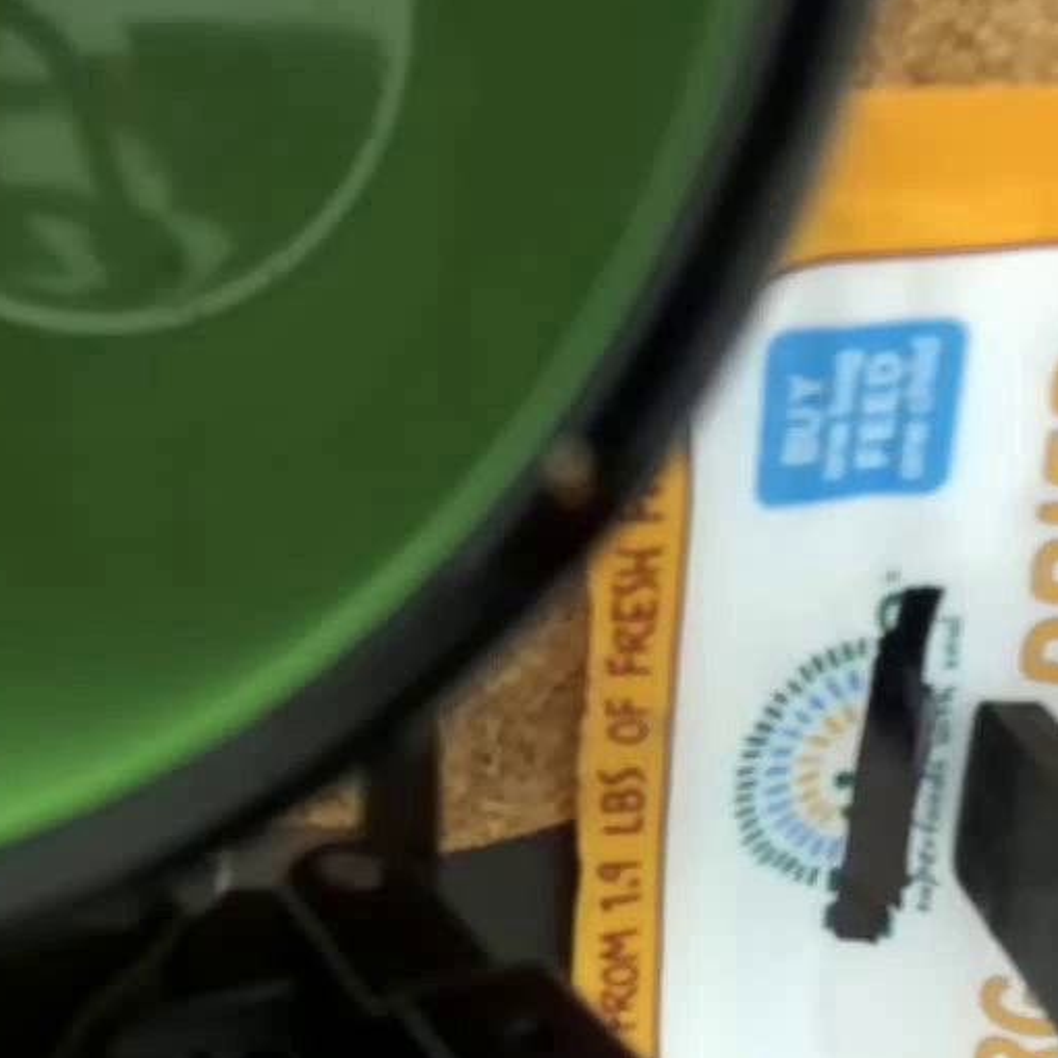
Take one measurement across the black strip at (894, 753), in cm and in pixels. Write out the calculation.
True span ≈ 4.2 cm
Endpoints: (858, 941), (927, 585)
Span in the image = √((927 − 858)² + (941 − 585)²) = 363 px
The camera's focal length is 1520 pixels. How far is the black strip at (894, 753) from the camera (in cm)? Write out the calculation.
Depth = focal length × true span / span in the image = 1520 × 4.2 / 363 = 17.6 cm
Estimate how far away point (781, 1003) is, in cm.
17.6
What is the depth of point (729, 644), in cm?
16.8
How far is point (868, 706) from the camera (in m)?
0.169
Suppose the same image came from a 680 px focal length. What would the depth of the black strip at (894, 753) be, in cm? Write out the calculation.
Depth = focal length × true span / span in the image = 680 × 4.2 / 363 = 7.9 cm
